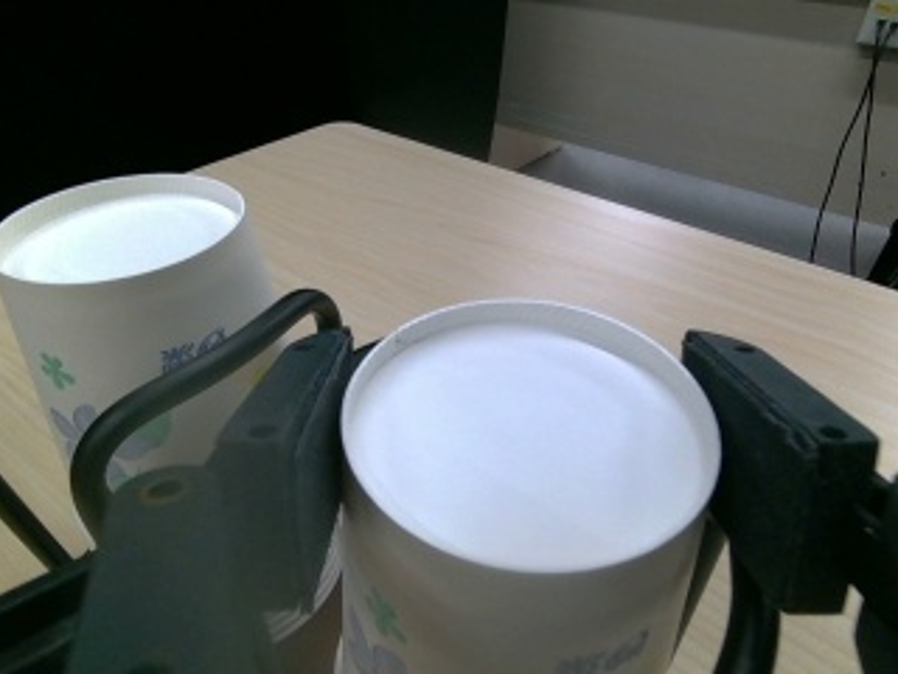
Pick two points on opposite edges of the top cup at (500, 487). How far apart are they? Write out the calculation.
Physical span: about 4.6 cm
Endpoints: (346, 487), (714, 487)
Span in the image = 714 - 346 = 368 px
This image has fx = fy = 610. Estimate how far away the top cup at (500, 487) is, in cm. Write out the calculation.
Depth = focal length * physical span / span in the image = 610 * 4.6 / 368 = 7.6 cm
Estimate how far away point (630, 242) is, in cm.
41.5
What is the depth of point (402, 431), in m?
0.083
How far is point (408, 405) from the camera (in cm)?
8.7
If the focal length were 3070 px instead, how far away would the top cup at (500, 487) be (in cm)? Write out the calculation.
Depth = focal length * physical span / span in the image = 3070 * 4.6 / 368 = 38.4 cm
